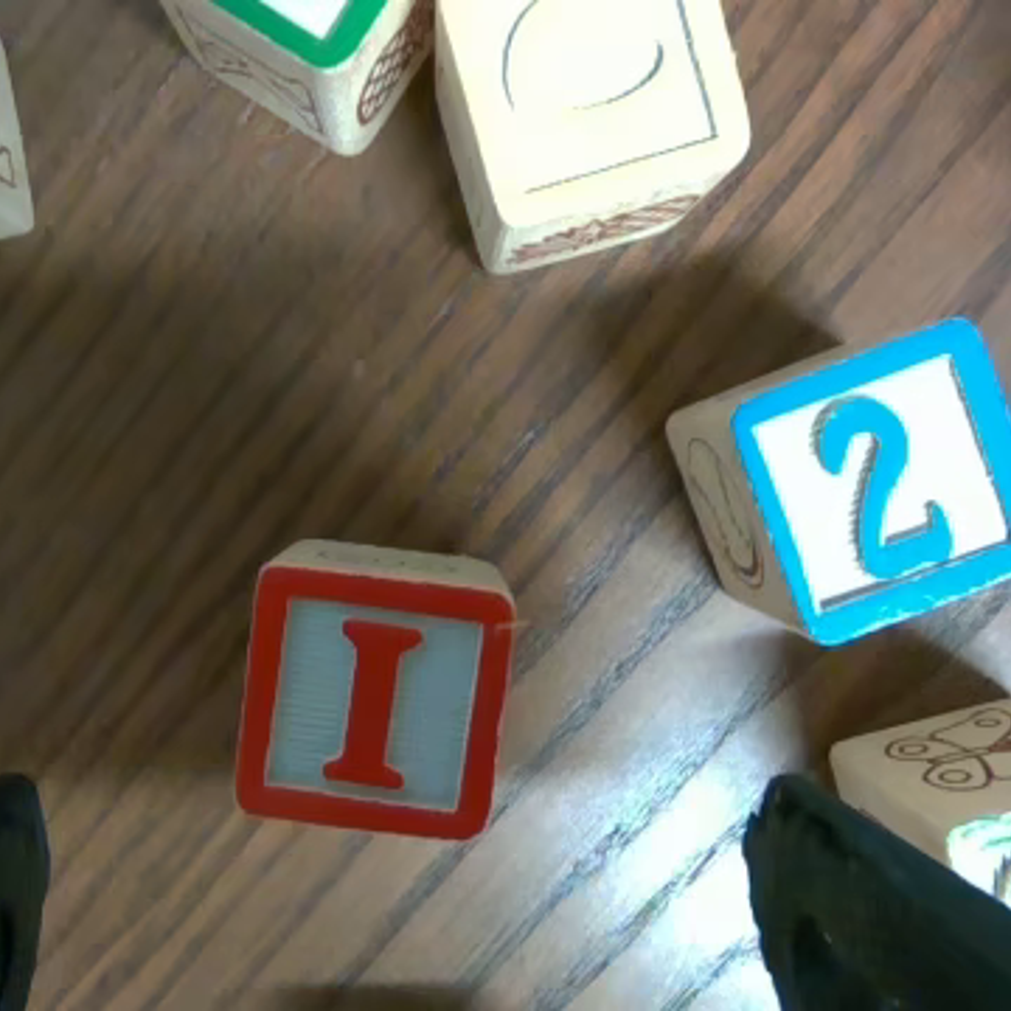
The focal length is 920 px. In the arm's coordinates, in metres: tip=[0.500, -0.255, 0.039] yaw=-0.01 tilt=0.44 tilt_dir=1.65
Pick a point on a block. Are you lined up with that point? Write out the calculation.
Block: at (377, 669)
Going straight down, the gripper lands at: (384, 797)
Gap right in the image ≈ -0.001 m
Gap up in the image ≈ 0.015 m
Image right, in the arm's axes = (cos(yaw), sin(yaw)) = (cos(-0.01), sin(-0.01)) = (1.000, -0.010)
Image up, in the arm's axes = (-sin(yaw), cos(yaw)) = (0.010, 1.000)
Move = gap right * image right + gap up * image up = -0.001 * (1.000, -0.010) + 0.015 * (0.010, 1.000) = (-0.001, 0.015) m
Goal = tip + move = (0.500, -0.255) + (-0.001, 0.015) = (0.499, -0.240) m
Distance to move = sqrt((-0.001)^2 + 0.015^2) = 0.015 m
Lined up (within 0.02 m)? 0.015 < 0.02, so yes
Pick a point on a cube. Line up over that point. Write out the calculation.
Cube: at (852, 464)
Going straight down, the gripper lands at: (384, 797)
Gap right in the image ≈ 0.053 m
Gap up in the image ≈ 0.039 m
Image right, in the arm's axes = (cos(yaw), sin(yaw)) = (cos(-0.01), sin(-0.01)) = (1.000, -0.010)
Image up, in the arm's axes = (-sin(yaw), cos(yaw)) = (0.010, 1.000)
Move = gap right * image right + gap up * image up = 0.053 * (1.000, -0.010) + 0.039 * (0.010, 1.000) = (0.053, 0.038) m
Goal = tip + move = (0.500, -0.255) + (0.053, 0.038) = (0.553, -0.217) m
Distance to move = sqrt(0.053^2 + 0.038^2) = 0.065 m
Already lined up (within 0.02 m)? 0.065 >= 0.02, so no
